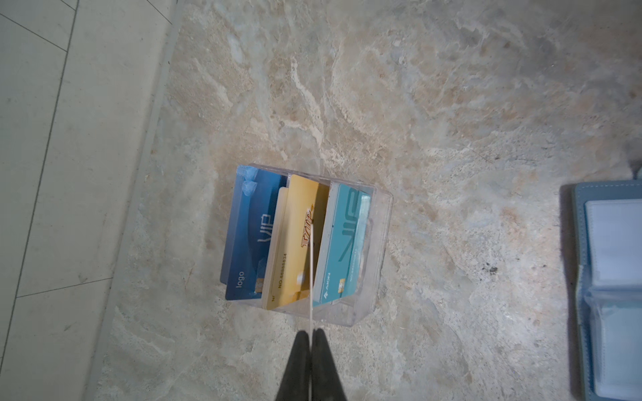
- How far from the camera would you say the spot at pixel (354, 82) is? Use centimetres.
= 22.2
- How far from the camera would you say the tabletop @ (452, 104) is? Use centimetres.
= 20.1
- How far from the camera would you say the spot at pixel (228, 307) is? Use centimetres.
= 24.9
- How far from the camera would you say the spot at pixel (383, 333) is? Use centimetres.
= 20.9
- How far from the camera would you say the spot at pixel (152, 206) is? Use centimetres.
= 27.8
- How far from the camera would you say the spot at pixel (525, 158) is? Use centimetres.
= 18.6
